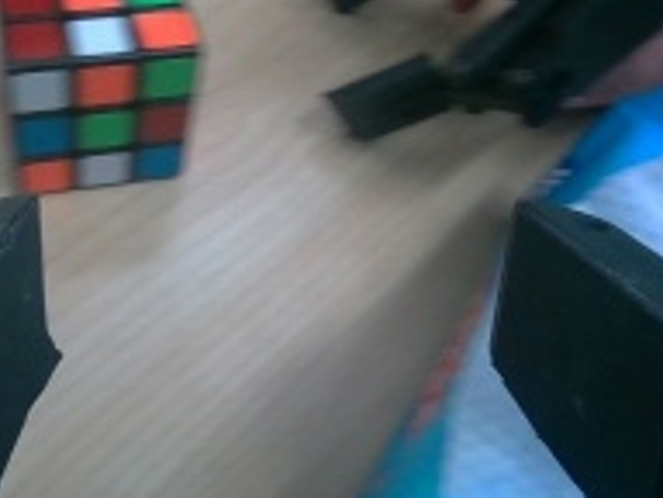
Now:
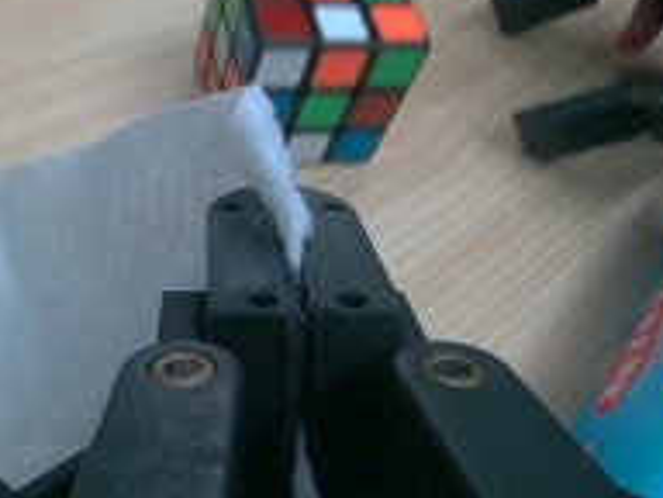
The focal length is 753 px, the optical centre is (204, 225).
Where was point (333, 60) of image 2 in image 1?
[96, 76]
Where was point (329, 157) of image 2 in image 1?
[135, 176]
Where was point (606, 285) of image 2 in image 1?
[441, 282]
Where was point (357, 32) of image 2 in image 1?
[120, 44]
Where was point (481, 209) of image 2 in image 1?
[307, 213]
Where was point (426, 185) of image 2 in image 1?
[246, 193]
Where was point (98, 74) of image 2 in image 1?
out of view
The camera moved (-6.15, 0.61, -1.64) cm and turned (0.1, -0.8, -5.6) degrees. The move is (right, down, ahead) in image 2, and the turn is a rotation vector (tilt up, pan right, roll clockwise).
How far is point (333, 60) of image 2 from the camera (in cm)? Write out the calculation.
Same point in image 1: (96, 76)
Lens distortion: small
Corrected for the turn = (96, 76) rotated by (-0.1, 0.8, 5.6) degrees = (122, 68)
Parallax in x = 122 - 333 = -211 px
Pixels from centre = 122 - 204 = -82 px
Depth = (focal length × move right - pixels from centre × move ahead) / parallax = (753 × (-6.15) - (-82) × (-1.64)) / (-211) = (-4630.95 - 134.48) / (-211) = -4765.43 / (-211) = 22.6 cm
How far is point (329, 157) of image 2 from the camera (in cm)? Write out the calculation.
Same point in image 1: (135, 176)
Lens distortion: small
Corrected for the turn = (135, 176) rotated by (-0.1, 0.8, 5.6) degrees = (151, 171)
Parallax in x = 151 - 329 = -178 px
Pixels from centre = 151 - 204 = -53 px
Depth = (focal length × move right - pixels from centre × move ahead) / parallax = (753 × (-6.15) - (-53) × (-1.64)) / (-178) = (-4630.95 - 86.92) / (-178) = -4717.87 / (-178) = 26.5 cm
